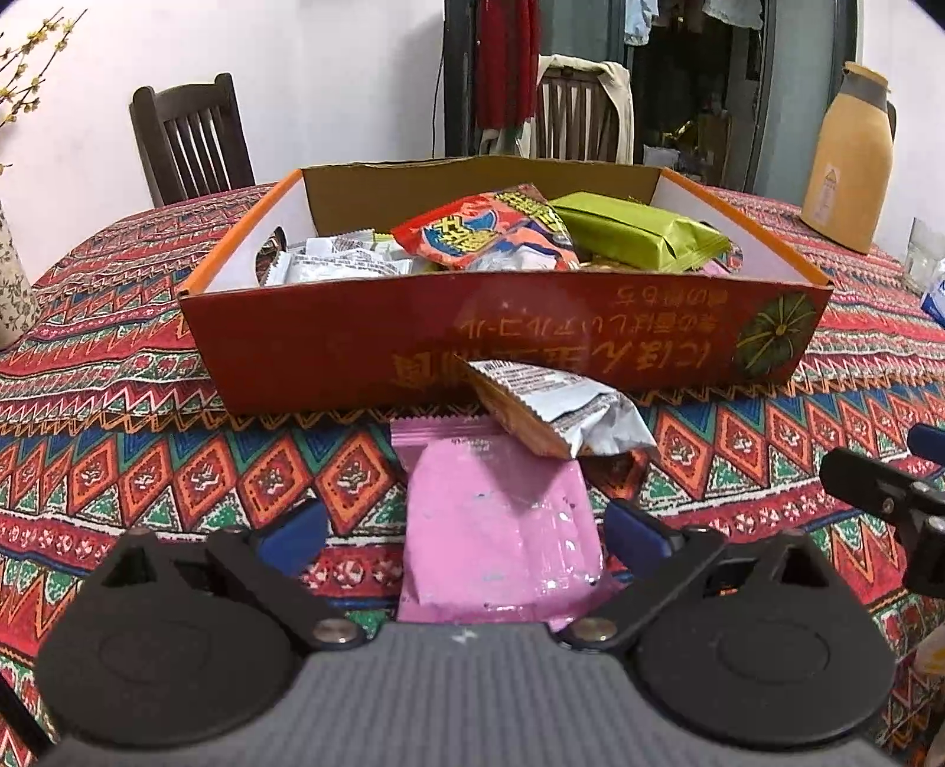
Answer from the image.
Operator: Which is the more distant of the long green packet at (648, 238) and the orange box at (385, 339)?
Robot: The long green packet.
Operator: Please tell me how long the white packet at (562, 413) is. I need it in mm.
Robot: 69 mm.
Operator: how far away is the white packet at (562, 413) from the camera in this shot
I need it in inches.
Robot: 5.8 in.
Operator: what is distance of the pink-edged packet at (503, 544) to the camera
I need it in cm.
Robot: 13.3 cm.
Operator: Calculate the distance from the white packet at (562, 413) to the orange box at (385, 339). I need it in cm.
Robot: 7.5 cm.
